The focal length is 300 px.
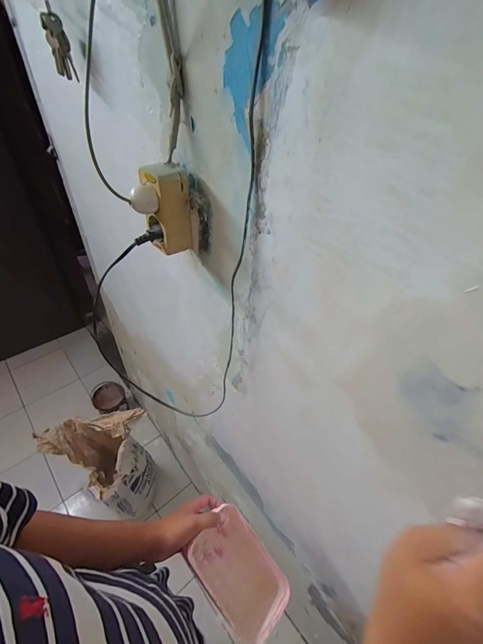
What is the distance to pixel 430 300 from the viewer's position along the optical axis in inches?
9.22

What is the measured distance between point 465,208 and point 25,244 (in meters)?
1.679

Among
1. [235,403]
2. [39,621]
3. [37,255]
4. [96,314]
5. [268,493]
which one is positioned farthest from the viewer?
[96,314]

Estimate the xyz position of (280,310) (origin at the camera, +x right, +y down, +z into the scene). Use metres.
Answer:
(0.048, -0.014, 0.380)

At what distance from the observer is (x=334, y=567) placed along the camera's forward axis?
634 millimetres

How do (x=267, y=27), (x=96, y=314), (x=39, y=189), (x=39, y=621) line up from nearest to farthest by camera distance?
(x=39, y=621) → (x=267, y=27) → (x=39, y=189) → (x=96, y=314)

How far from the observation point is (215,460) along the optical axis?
1.010m

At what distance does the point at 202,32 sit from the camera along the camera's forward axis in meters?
0.299

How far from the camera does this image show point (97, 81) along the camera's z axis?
0.487m

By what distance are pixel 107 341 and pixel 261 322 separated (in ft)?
6.238

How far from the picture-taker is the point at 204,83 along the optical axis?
0.320 m

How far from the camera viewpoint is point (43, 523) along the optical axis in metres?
0.435

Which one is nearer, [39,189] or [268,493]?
[268,493]

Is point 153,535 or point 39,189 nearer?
point 153,535

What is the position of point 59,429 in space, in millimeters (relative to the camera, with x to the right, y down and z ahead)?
(-665, 394, 1108)

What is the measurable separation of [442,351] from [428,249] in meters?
0.086

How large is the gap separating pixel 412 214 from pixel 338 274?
0.082 meters

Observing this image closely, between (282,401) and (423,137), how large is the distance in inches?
14.28

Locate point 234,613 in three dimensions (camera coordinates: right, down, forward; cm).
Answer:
(-1.3, 51.5, 53.6)

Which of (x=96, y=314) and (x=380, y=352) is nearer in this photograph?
(x=380, y=352)

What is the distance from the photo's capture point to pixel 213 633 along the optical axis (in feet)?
3.667

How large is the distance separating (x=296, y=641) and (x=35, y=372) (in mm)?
1805

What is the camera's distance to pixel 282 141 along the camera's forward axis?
0.274m
